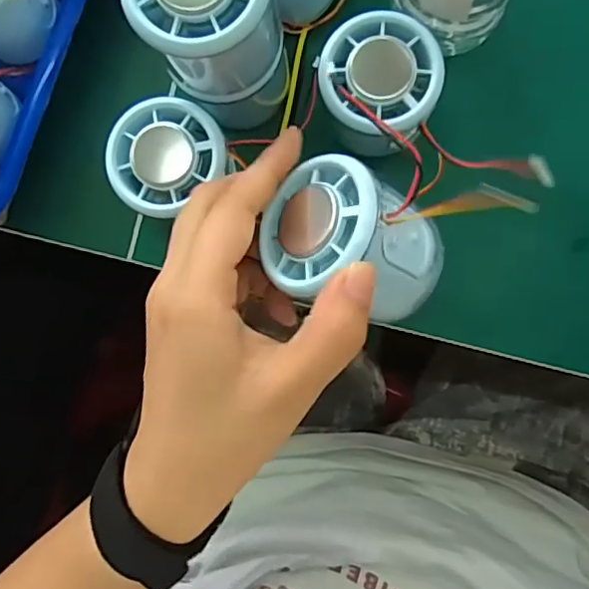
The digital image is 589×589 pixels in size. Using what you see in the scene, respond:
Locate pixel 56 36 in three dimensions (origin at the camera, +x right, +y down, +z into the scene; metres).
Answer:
(-0.127, -0.138, 0.305)

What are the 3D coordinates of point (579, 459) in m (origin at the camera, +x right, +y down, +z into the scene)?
(0.230, 0.132, 0.475)

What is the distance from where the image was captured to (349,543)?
14.90 inches

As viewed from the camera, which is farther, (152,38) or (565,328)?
(565,328)

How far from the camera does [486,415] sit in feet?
1.655

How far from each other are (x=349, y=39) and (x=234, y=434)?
0.606 ft

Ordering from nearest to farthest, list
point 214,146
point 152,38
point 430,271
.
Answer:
point 152,38
point 430,271
point 214,146

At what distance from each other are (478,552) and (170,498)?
0.240 m

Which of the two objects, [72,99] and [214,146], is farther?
[72,99]

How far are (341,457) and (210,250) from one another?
293mm

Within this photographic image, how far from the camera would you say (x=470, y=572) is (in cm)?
36.6

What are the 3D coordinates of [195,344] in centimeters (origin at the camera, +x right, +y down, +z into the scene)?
(-3.5, 1.7, 20.9)

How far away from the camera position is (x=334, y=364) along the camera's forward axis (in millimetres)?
205

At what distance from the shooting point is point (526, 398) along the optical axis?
1.602 feet

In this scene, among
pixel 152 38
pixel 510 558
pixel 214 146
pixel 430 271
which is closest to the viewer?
pixel 152 38

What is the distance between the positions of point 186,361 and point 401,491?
0.265 m

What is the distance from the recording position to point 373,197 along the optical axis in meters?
0.208

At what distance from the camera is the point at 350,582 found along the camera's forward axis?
1.128ft

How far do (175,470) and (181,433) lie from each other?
16 mm

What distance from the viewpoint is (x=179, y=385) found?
217 mm

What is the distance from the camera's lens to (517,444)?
484 millimetres

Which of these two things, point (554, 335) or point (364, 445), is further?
point (364, 445)

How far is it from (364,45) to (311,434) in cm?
32.6
